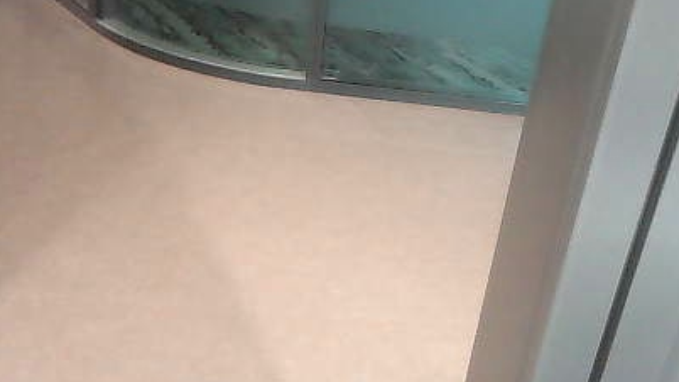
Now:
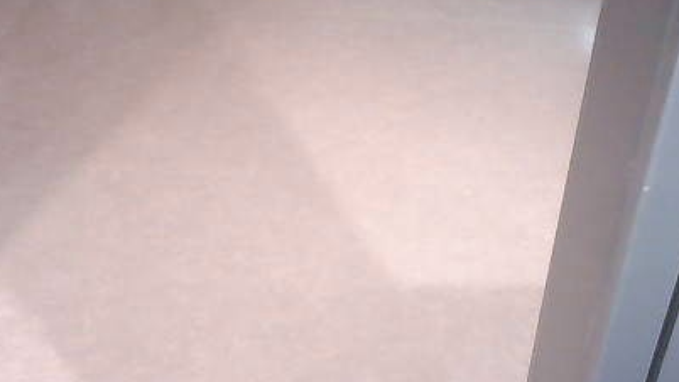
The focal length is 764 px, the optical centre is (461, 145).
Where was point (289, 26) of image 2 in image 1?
[227, 141]
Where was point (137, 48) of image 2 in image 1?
[71, 160]
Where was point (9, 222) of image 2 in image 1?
out of view
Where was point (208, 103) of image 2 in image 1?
[138, 224]
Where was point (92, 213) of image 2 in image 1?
[8, 344]
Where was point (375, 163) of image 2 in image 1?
[302, 293]
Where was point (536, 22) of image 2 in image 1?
[468, 146]
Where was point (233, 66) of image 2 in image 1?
[167, 184]
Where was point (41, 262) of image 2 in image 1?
out of view
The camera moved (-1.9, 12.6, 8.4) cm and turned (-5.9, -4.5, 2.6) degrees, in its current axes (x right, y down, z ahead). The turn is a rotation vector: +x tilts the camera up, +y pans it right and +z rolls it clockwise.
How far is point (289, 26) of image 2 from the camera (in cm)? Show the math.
Same point in image 1: (227, 141)
Lens distortion: small
Corrected for the turn = (227, 141) rotated by (5.9, 4.5, -2.6) degrees = (289, 72)
Shift in y = 72 - 26 = 46 px
Pixels from centre = 72 - 145 = -73 px
Depth = (focal length * move down - pixels from centre * move ahead) / shift = (764 * 12.6 - (-73) * 8.4) / 46 = (9626.4 - (-613.2)) / 46 = 10239.6 / 46 = 222.6 cm
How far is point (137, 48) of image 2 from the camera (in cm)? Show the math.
Same point in image 1: (71, 160)
Lens distortion: small
Corrected for the turn = (71, 160) rotated by (5.9, 4.5, -2.6) degrees = (142, 98)
Shift in y = 98 - 48 = 50 px
Pixels from centre = 98 - 145 = -47 px
Depth = (focal length * move down - pixels from centre * move ahead) / shift = (764 * 12.6 - (-47) * 8.4) / 50 = (9626.4 - (-394.8)) / 50 = 10021.2 / 50 = 200.4 cm
